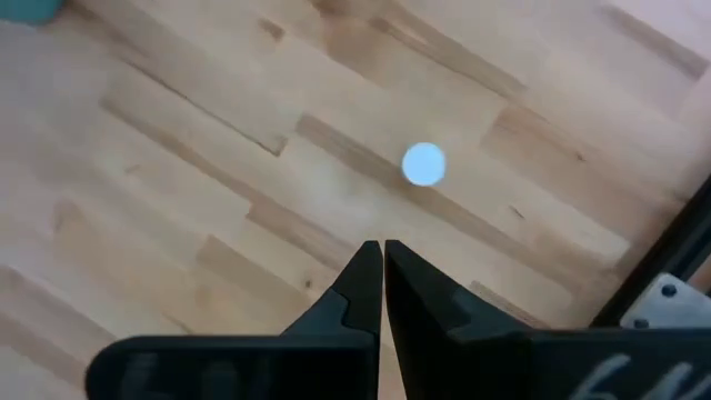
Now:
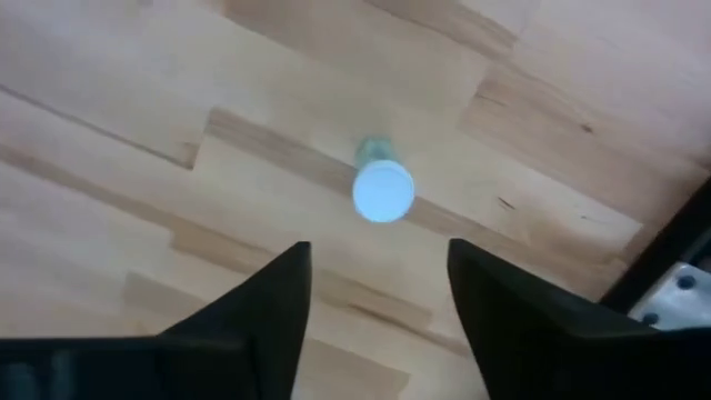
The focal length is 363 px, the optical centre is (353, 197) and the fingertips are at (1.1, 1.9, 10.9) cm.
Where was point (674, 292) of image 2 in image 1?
[659, 298]
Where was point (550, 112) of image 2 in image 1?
[552, 143]
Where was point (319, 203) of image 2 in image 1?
[369, 194]
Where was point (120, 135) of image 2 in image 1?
[234, 125]
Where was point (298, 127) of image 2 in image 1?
[363, 133]
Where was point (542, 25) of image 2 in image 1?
[544, 79]
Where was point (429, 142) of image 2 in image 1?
[458, 156]
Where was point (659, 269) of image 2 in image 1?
[646, 279]
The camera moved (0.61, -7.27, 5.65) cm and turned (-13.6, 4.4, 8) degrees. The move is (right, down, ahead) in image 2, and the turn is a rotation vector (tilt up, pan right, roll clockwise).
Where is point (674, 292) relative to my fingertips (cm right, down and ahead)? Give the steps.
Match in image 1: (659, 298)
Lens distortion: small
With the camera's turn undone = (659, 298) rotated by (13.6, -4.4, -8) degrees = (612, 169)
Disparity in y = 169 - 292 = -123 px
Pixels from centre = 169 - 197 = -28 px
Depth = (focal length * move down - pixels from centre * move ahead) / disparity = (363 * (-7.27) - (-28) * 5.65) / (-123) = (-2639.01 - (-158.2)) / (-123) = -2480.81 / (-123) = 20.2 cm
Right of the camera ≈ 18.2 cm
Down from the camera ≈ 5.4 cm
From the fingertips = (right, down, depth) - fingertips = (18.2, 5.4, 20.2) - (1.1, 1.9, 10.9) = (17.1, 3.5, 9.3) cm
Is that point where the fingertips would close? no
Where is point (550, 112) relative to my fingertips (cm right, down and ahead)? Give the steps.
Match in image 1: (552, 143)
Lens distortion: small
With the camera's turn undone = (552, 143) rotated by (13.6, -4.4, -8) degrees = (515, 27)
Disparity in y = 27 - 112 = -85 px
Pixels from centre = 27 - 197 = -170 px
Depth = (focal length * move down - pixels from centre * move ahead) / disparity = (363 * (-7.27) - (-170) * 5.65) / (-85) = (-2639.01 - (-960.5)) / (-85) = -1678.51 / (-85) = 19.7 cm
Right of the camera ≈ 10.8 cm
Down from the camera ≈ -4.7 cm
From the fingertips = (right, down, depth) - fingertips = (10.8, -4.7, 19.7) - (1.1, 1.9, 10.9) = (9.7, -6.6, 8.8) cm
Is that point where the fingertips would close? no
